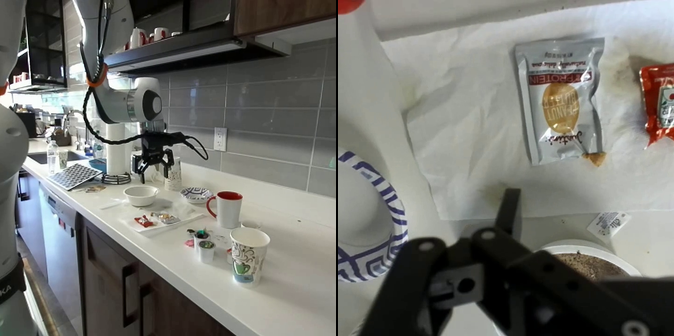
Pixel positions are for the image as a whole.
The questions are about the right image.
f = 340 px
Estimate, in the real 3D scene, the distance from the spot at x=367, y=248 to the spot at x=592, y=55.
Estimated: 11.8 inches.

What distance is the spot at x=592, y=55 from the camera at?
About 10.0 inches.

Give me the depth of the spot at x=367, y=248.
It's 15.0 inches away.

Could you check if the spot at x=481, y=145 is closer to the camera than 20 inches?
Yes

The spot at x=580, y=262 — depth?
It's 12.2 inches away.

